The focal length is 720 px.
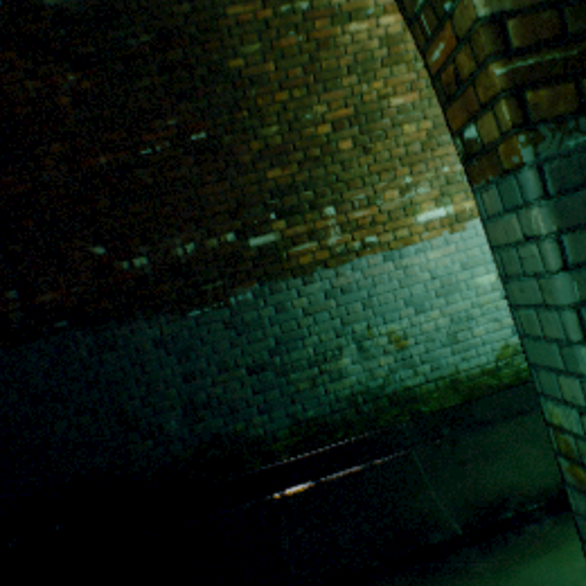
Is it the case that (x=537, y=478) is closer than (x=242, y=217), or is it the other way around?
(x=537, y=478)

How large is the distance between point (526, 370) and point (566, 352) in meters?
5.24

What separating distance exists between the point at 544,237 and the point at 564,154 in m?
0.22

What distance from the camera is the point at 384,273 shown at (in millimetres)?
6723

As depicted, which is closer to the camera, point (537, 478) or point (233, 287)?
point (537, 478)

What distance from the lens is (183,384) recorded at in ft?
21.9

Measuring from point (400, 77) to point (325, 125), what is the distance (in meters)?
0.81

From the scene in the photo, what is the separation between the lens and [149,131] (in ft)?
20.7

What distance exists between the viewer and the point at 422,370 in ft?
22.1

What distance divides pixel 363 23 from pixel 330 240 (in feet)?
6.37

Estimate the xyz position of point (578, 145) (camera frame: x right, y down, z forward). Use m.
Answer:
(0.72, -0.37, 1.71)

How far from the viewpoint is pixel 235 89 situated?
6.24m

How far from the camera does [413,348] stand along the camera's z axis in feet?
22.1

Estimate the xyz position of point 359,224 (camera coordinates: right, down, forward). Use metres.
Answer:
(0.65, -0.65, 6.70)

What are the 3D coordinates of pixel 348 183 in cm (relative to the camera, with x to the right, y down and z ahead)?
(54, -102, 666)

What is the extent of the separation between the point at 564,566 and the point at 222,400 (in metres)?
3.30

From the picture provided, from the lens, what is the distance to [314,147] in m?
6.56

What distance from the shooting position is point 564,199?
171 cm

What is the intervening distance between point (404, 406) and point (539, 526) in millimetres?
1837

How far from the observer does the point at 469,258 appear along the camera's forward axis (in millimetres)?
6755
